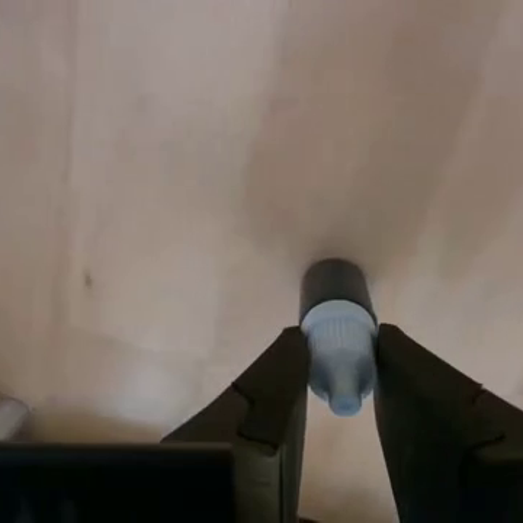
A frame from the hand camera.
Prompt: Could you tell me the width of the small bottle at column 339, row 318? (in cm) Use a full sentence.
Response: The breadth of the small bottle at column 339, row 318 is about 1.4 cm.

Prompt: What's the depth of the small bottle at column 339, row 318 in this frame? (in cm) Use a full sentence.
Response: The camera is separated from the small bottle at column 339, row 318 by 10.0 cm.

